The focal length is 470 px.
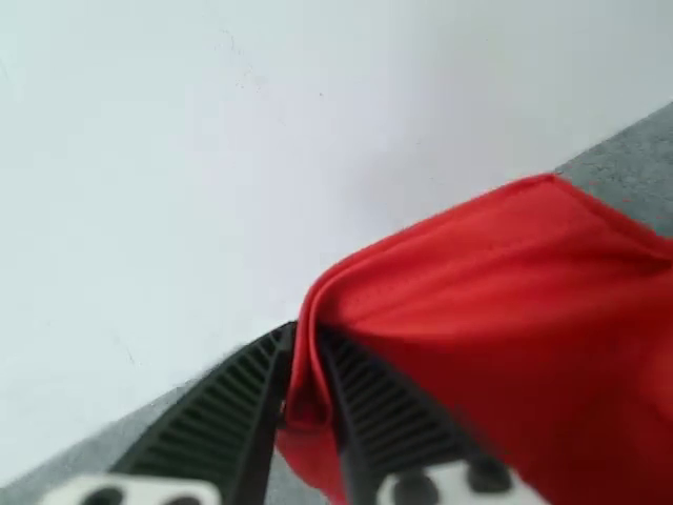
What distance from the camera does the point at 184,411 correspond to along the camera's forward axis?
9.4 cm

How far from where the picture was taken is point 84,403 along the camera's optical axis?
0.357 metres

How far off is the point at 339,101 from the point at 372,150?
1.37 inches

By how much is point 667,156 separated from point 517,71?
0.094 m

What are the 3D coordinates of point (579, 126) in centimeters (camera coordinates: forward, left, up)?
(28.9, -14.8, 7.7)

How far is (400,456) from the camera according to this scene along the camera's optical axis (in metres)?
0.084

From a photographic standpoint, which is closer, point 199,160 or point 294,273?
point 199,160

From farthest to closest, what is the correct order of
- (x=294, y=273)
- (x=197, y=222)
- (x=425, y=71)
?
(x=294, y=273), (x=197, y=222), (x=425, y=71)

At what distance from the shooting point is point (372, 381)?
0.349 ft

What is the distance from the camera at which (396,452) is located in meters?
0.085

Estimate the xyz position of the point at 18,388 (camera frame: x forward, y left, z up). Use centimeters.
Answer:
(33.9, 22.6, -9.7)

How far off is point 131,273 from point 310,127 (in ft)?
0.484

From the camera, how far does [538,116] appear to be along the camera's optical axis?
282 mm

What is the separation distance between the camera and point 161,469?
8.1 cm

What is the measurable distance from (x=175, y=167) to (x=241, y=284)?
8.9 centimetres

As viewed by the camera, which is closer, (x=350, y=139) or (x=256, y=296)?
(x=350, y=139)

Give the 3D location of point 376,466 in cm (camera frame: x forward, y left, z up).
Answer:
(8.3, -0.7, -3.7)

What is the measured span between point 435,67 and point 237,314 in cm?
20.3

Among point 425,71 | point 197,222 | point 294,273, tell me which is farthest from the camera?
point 294,273

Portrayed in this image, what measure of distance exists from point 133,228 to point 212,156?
0.230ft

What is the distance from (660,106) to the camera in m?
0.283

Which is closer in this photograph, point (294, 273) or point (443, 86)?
point (443, 86)

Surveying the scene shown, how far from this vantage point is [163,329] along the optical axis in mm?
330
